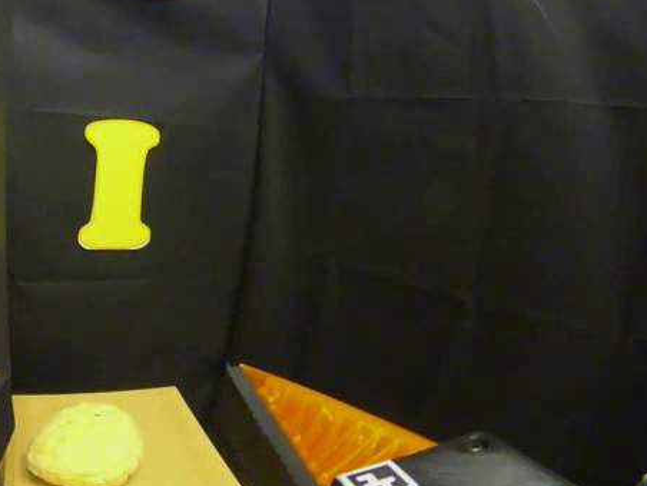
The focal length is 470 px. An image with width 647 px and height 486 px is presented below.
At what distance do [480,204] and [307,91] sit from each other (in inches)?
19.98

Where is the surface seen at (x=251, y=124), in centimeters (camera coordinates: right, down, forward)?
(-17.3, -33.5, 110.5)

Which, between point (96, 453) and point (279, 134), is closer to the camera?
point (96, 453)

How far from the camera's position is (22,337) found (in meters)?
0.887

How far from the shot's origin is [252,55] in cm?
106.3

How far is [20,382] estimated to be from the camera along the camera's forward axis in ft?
3.008

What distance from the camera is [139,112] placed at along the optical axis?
0.913 meters

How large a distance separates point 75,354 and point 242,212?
0.588m

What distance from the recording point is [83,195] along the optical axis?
34.83 inches

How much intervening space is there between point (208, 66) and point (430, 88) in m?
0.534

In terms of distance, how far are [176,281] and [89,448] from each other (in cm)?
60.3

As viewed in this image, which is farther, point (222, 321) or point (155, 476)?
point (222, 321)

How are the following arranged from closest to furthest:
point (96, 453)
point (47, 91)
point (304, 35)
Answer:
point (96, 453) → point (47, 91) → point (304, 35)

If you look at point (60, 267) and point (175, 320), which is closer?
point (60, 267)

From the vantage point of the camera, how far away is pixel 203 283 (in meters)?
1.144

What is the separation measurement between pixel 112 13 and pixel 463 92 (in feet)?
2.507

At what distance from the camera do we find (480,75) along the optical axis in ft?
2.456

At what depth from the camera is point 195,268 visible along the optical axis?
3.660ft

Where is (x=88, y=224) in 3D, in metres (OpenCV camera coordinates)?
(-0.515, -0.039, 0.910)

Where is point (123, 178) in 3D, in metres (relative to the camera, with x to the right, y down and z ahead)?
(-0.440, -0.161, 0.932)

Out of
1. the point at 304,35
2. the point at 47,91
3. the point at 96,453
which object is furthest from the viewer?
the point at 304,35

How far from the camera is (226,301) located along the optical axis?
1.208 meters

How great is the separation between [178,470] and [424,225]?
63.1 cm
